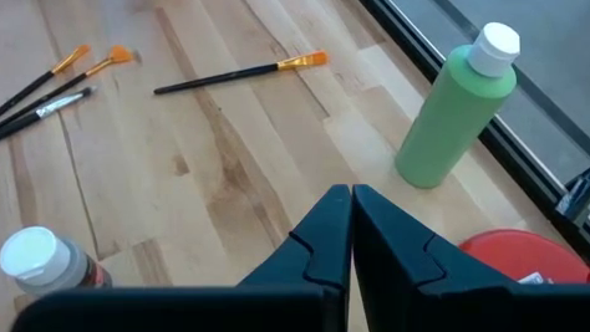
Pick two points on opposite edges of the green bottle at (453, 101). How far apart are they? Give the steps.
Real span ≈ 4.6 cm
Edges: (433, 86), (485, 124)
Span in the image = √((485 − 433)² + (124 − 86)²) = 64 px
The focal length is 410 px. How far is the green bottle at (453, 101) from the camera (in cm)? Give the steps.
Distance = focal length × real span / span in the image = 410 × 4.6 / 64 = 29.5 cm
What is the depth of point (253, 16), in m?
0.478
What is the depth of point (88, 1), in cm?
46.2
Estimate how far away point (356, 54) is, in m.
0.465
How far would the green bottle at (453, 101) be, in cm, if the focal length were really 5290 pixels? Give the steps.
Distance = focal length × real span / span in the image = 5290 × 4.6 / 64 = 380.2 cm
